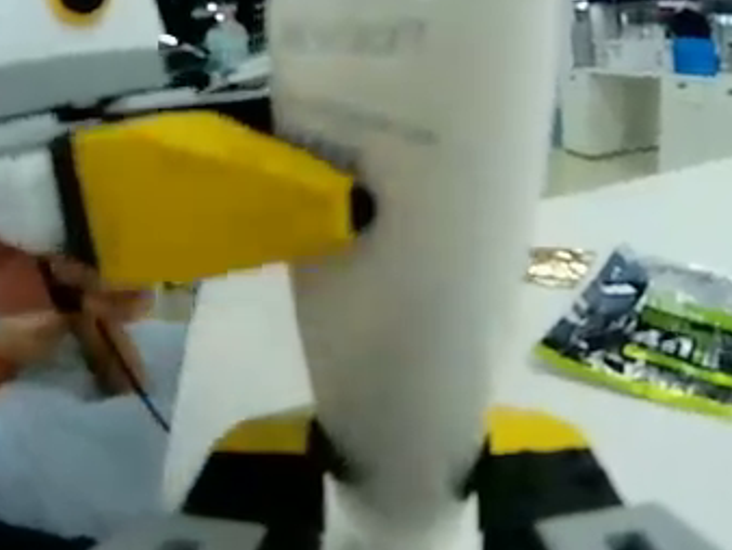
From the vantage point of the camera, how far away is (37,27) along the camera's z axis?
97mm

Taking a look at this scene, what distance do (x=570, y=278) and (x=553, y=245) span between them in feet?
0.199

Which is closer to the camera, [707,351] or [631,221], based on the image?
[707,351]

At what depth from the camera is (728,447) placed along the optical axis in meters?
0.141

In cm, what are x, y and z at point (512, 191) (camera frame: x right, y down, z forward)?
(1.8, -1.0, 5.4)

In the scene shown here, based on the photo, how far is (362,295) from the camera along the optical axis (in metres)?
0.066

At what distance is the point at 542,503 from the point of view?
0.074 metres

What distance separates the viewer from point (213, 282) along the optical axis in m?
0.385

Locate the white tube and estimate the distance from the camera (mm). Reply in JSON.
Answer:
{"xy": [410, 193], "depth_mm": 54}

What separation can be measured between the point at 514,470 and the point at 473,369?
0.108 feet

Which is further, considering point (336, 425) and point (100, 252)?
point (336, 425)

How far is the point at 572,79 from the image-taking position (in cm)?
310.9

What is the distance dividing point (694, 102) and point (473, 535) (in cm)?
283.5

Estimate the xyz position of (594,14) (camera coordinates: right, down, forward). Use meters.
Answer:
(2.614, -2.941, 4.092)

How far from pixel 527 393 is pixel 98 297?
0.195m

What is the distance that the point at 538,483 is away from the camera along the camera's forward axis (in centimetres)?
8.0

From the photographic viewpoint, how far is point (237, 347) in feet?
0.942

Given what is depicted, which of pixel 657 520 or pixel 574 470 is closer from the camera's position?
pixel 657 520
